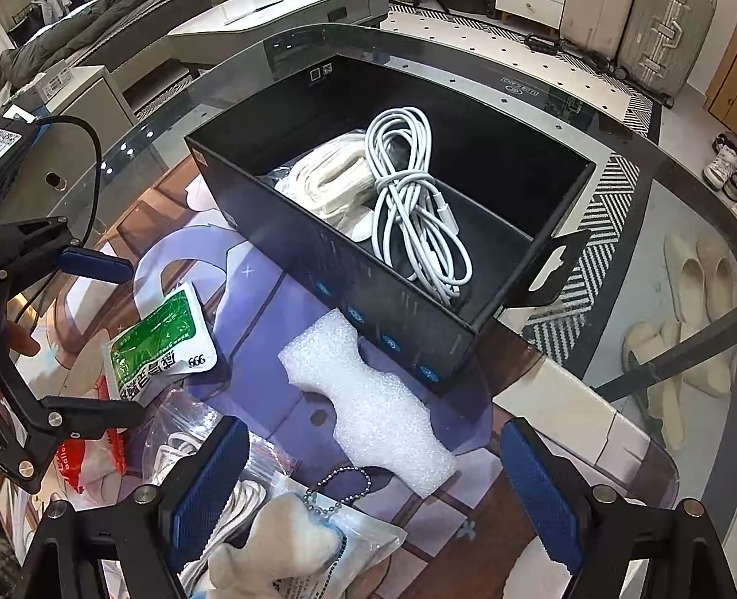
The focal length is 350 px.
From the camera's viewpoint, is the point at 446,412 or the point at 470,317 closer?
the point at 446,412

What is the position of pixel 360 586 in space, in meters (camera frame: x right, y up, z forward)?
(-0.005, -0.134, 0.125)

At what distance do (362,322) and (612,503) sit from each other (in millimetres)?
128

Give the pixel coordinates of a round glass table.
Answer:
[703,230]

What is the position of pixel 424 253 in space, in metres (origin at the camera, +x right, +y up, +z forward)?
(0.024, 0.020, 0.153)

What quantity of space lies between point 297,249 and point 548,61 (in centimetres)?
162.0

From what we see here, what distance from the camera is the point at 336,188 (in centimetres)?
20.0

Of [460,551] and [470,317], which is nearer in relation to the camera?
[460,551]

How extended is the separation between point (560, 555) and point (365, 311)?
0.384 feet

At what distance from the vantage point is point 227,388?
174 millimetres

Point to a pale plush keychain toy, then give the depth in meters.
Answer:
(278, 552), 0.113 meters

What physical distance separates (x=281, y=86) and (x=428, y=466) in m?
0.220

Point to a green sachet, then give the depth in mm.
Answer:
(157,338), 179 mm

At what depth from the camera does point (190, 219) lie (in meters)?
0.231

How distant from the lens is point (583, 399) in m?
0.155

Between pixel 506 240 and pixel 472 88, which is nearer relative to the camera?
pixel 506 240

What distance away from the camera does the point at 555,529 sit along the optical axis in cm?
6.0

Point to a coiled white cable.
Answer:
(411, 201)

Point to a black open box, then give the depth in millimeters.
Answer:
(359, 287), 134 millimeters

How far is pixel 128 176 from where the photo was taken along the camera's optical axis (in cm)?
33.0

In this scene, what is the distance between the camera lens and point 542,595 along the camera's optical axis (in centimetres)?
11.1

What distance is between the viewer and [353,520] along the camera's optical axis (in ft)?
0.421

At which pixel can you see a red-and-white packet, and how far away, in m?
[89, 460], 0.138 m
